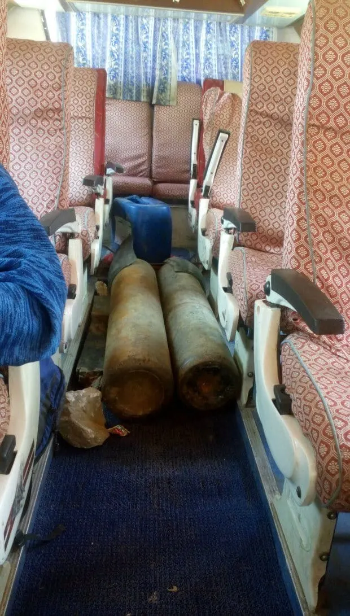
Along the viewing direction, how far away is the crumpled brown paper bag?
[a] 2.19 m
[b] 1.54 m
[a] 2.19 m
Please identify which of the rusty metal gas cylinder at pixel x=135, y=345 and the blue floral curtain is nearest the camera.
[a] the rusty metal gas cylinder
[b] the blue floral curtain
[a] the rusty metal gas cylinder
how much farther is pixel x=83, y=141 compared to the white plastic armrest frame at pixel x=268, y=414
[a] 1.29 m
[b] 2.07 m
[a] 1.29 m
Which is more close to camera, pixel x=103, y=51 or pixel x=94, y=431?
[a] pixel x=94, y=431
[b] pixel x=103, y=51
[a] pixel x=94, y=431
